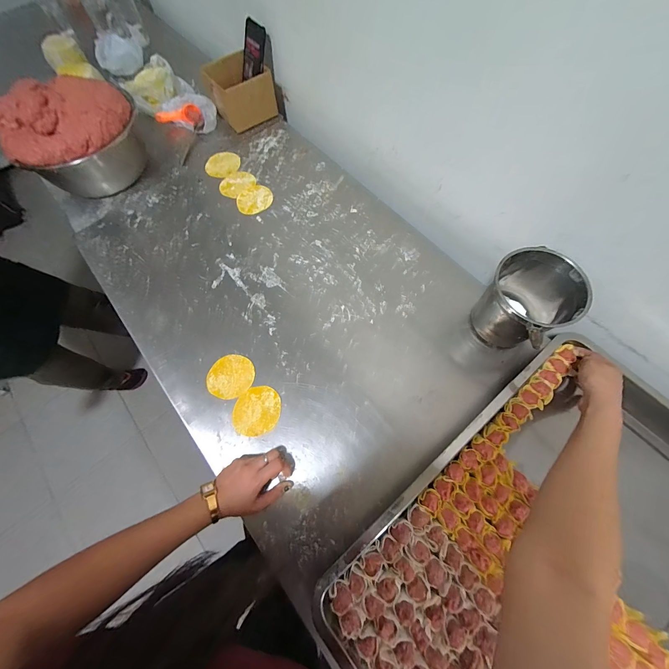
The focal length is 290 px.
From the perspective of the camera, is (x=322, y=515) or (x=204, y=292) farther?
(x=204, y=292)

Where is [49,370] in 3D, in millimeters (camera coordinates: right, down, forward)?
(-1022, 128, 1049)

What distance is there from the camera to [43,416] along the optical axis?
123.4cm

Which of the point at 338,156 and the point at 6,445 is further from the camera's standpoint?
the point at 6,445

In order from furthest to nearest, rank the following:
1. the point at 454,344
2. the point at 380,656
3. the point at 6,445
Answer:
1. the point at 6,445
2. the point at 454,344
3. the point at 380,656

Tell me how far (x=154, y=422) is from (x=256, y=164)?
1.157 meters

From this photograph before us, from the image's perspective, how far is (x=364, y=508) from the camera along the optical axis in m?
0.458

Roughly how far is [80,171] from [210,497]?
71.3 cm

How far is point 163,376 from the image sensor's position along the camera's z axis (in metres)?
0.542

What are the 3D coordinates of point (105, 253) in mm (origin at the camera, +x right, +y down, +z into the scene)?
(-508, -180, 650)

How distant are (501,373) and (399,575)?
0.363 m

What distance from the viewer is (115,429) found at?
1271 millimetres

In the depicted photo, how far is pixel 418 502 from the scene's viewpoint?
1.413 ft

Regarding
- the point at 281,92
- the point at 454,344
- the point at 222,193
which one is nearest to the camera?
the point at 454,344

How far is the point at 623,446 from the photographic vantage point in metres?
0.558

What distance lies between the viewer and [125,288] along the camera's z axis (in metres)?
0.616

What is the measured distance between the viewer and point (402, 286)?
0.597 m

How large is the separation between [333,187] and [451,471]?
0.642m

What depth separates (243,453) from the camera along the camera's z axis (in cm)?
49.1

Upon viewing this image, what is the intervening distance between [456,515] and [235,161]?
0.876m

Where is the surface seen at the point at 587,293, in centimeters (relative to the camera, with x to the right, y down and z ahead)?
(37.5, -6.0, 43.3)

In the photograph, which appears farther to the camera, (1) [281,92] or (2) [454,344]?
(1) [281,92]

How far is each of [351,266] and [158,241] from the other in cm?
44.1
